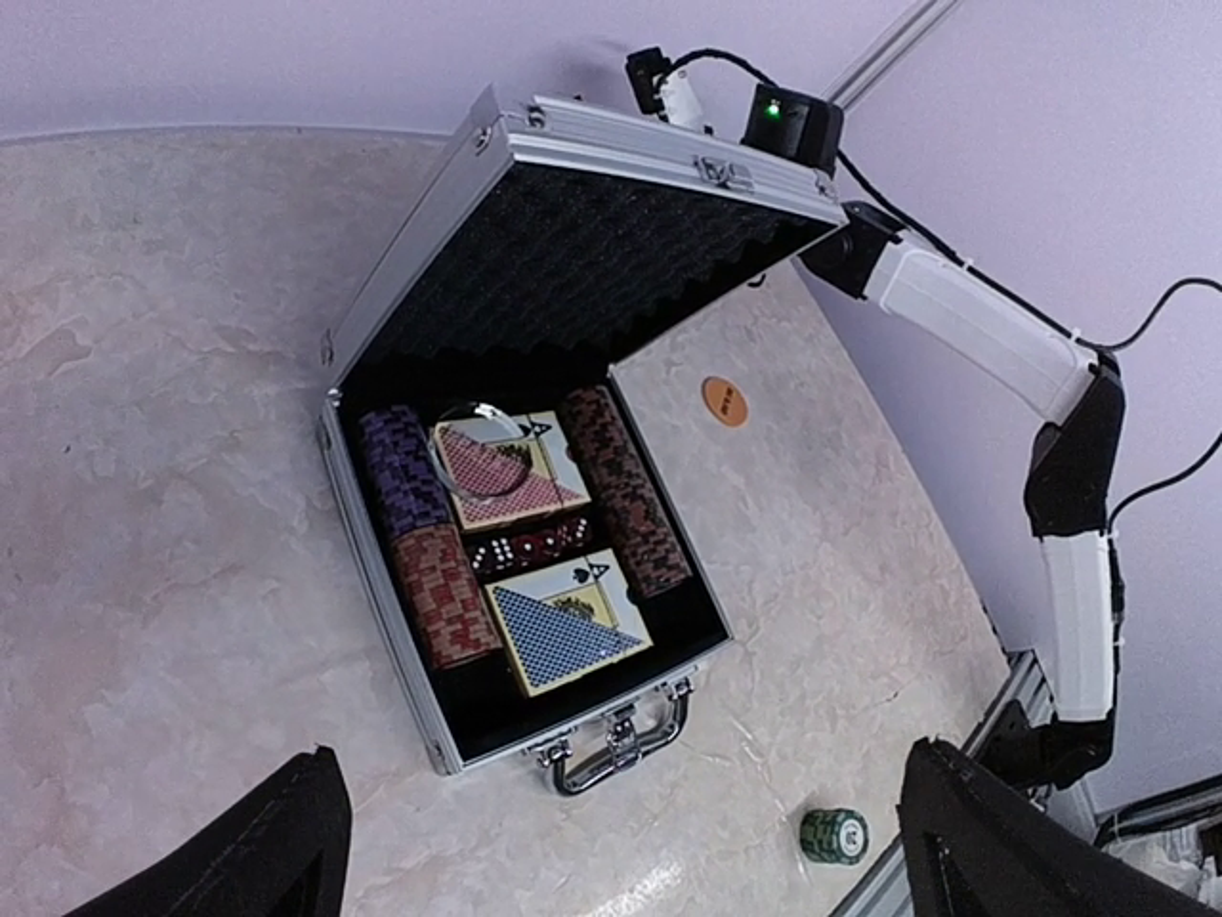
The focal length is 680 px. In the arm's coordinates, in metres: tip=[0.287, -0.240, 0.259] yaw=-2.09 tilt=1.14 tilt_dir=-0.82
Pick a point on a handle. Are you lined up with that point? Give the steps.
Handle: pixel (631, 746)
Where the gripper would land, going straight down: (333, 823)
Gap right in the picture ≈ 0.161 m
Gap up in the picture ≈ 0.057 m
Picture right, in the arm's axes = (cos(yaw), sin(yaw)) = (cos(-2.09), sin(-2.09)) = (-0.496, -0.868)
Picture up, in the arm's axes = (-sin(yaw), cos(yaw)) = (0.868, -0.496)
Move = gap right × picture right + gap up × picture up = 0.161 × (-0.496, -0.868) + 0.057 × (0.868, -0.496) = (-0.030, -0.168) m
New position = tip + move = (0.287, -0.240) + (-0.030, -0.168) = (0.257, -0.408) m
Length of the move = √((-0.030)² + (-0.168)²) = 0.171 m
Lined up (within 0.02 m)? 0.171 ≥ 0.02, so no
